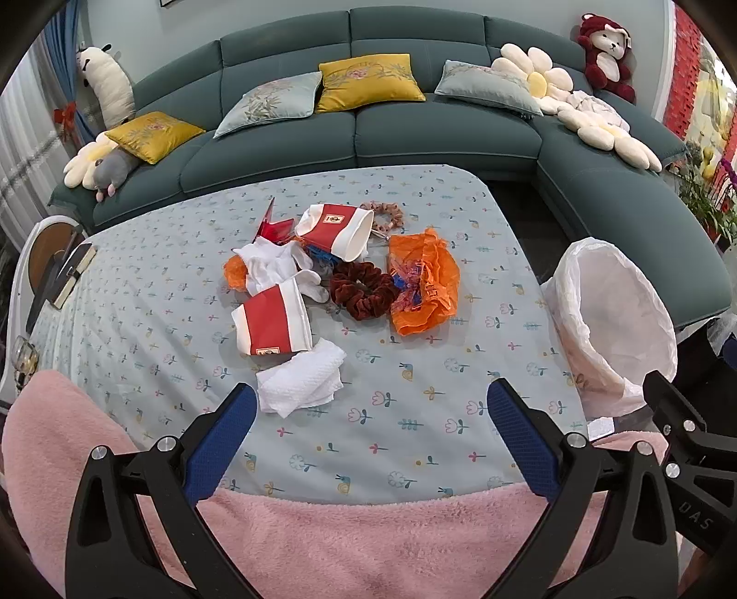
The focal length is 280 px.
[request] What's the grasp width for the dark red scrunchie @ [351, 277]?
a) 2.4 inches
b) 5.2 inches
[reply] a) 2.4 inches
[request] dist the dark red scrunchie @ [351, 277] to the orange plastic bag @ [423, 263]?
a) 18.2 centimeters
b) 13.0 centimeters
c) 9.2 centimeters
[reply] c) 9.2 centimeters
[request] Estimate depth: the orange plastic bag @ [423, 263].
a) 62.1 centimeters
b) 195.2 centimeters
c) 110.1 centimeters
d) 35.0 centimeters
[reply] d) 35.0 centimeters
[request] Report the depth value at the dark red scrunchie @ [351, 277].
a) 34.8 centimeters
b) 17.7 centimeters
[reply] a) 34.8 centimeters
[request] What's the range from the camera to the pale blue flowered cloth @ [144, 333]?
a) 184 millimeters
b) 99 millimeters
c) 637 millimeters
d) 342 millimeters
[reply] d) 342 millimeters
